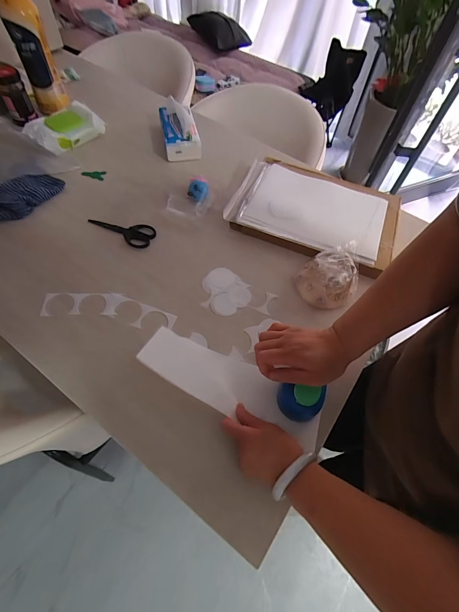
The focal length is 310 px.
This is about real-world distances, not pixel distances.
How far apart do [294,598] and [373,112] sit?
1.974 metres

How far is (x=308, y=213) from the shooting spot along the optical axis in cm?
70.4

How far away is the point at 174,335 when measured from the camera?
52.5 cm

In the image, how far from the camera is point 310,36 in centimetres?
182.6

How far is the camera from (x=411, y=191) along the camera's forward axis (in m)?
1.711

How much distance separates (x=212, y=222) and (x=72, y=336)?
36.7 centimetres

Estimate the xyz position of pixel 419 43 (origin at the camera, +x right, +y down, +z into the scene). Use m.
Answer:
(0.809, -1.114, 1.311)

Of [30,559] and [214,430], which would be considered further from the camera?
[30,559]

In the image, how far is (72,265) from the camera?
612mm

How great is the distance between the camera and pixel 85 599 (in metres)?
0.916

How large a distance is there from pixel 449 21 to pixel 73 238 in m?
1.396

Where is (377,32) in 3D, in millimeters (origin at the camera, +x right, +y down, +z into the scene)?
(685, -1263, 1427)

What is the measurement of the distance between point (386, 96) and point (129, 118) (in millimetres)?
1242

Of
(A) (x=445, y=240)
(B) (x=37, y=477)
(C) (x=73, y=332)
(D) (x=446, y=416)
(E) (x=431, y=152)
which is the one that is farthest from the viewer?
(E) (x=431, y=152)

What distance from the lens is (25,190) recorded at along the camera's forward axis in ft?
2.245

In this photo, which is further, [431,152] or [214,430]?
[431,152]

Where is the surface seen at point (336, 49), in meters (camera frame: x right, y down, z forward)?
(0.552, -1.316, 1.586)

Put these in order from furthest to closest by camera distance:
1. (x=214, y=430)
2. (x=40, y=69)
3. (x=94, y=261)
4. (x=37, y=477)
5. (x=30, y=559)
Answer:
(x=37, y=477), (x=30, y=559), (x=40, y=69), (x=94, y=261), (x=214, y=430)

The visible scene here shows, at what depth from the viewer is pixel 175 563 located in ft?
3.195

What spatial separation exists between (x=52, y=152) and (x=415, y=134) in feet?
7.088

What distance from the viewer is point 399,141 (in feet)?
4.402

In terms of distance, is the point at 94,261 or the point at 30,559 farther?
the point at 30,559

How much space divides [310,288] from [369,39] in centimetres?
158.0
